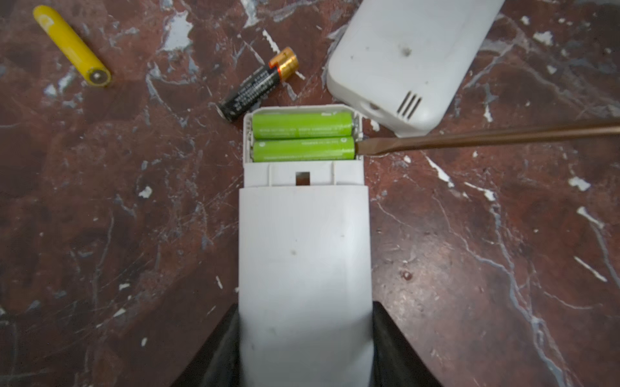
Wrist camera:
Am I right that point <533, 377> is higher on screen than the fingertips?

no

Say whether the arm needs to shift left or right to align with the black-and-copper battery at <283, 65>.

left

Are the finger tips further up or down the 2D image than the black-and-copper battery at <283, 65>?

down

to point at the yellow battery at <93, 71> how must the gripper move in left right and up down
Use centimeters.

10.2 cm to the left, 9.0 cm up

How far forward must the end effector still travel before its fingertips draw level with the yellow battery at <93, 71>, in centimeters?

5.8 cm

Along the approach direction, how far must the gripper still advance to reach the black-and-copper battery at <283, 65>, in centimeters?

5.1 cm

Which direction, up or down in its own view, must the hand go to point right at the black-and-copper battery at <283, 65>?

up

